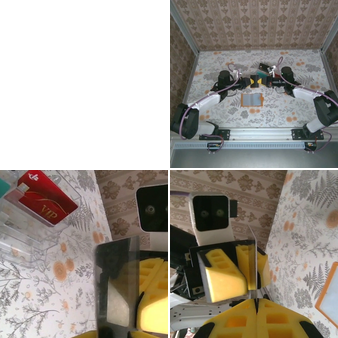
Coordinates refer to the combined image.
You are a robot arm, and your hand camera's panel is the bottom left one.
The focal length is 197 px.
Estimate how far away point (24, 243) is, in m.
0.311
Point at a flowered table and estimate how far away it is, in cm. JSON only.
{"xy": [50, 292], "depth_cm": 34.4}
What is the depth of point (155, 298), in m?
0.119
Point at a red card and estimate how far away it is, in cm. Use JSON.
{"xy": [47, 197], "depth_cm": 25.6}
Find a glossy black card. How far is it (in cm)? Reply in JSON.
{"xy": [115, 282], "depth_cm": 7.8}
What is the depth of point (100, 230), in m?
0.617
